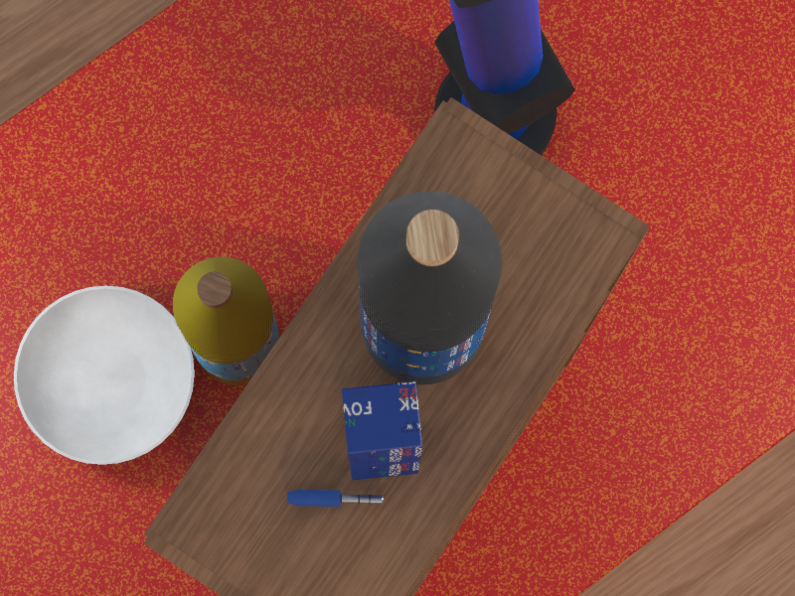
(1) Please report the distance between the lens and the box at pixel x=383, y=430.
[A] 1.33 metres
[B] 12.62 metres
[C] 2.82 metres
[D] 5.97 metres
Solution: A
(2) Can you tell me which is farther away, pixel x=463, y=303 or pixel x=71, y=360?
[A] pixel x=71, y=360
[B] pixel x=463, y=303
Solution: A
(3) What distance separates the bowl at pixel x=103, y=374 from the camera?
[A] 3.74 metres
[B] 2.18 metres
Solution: B
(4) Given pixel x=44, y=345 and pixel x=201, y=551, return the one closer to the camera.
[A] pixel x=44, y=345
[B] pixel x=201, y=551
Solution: B
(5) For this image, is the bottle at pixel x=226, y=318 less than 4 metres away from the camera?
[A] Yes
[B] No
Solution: A
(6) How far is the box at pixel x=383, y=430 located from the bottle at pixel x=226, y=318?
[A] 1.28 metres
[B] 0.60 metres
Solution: B
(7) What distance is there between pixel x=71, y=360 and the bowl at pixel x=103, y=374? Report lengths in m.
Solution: 0.04 metres
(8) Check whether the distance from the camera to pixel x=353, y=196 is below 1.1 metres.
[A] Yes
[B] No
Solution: B
